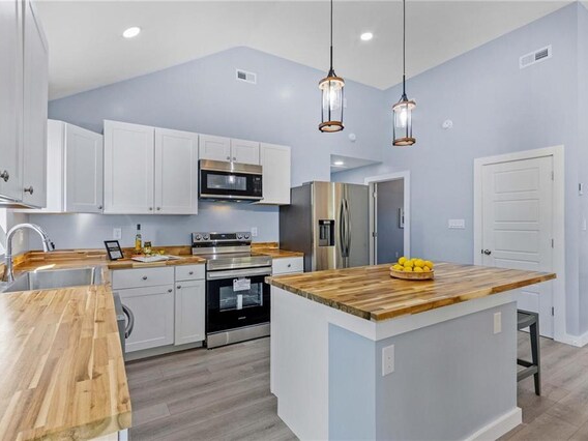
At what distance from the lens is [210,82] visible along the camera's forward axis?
405cm

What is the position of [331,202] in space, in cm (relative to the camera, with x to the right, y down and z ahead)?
(49, -24, 419)

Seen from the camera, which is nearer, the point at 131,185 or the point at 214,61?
the point at 131,185

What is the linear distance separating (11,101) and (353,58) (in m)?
4.35

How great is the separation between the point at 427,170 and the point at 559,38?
202cm

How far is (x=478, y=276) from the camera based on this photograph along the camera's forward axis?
7.18 feet

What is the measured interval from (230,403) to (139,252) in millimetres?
1955

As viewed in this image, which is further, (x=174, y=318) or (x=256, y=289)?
(x=256, y=289)

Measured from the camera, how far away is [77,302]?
1526mm

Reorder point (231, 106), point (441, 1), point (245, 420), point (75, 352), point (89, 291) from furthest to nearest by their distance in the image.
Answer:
point (231, 106) → point (441, 1) → point (245, 420) → point (89, 291) → point (75, 352)

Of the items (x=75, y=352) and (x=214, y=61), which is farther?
(x=214, y=61)

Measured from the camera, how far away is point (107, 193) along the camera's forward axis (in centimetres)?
308

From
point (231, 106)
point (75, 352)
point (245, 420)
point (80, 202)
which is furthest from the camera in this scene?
point (231, 106)

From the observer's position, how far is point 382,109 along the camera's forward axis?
570 cm

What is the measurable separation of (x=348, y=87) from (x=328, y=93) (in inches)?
136

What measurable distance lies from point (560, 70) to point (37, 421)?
505 cm

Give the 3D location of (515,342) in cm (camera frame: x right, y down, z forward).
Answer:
(149, 82, 222)

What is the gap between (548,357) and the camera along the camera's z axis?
10.7ft

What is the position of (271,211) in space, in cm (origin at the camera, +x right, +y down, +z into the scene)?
(-32, -13, 450)

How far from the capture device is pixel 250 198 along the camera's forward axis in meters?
3.81

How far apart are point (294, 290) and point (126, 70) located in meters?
3.01

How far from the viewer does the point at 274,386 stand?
2.24m

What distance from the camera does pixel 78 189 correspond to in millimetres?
2828
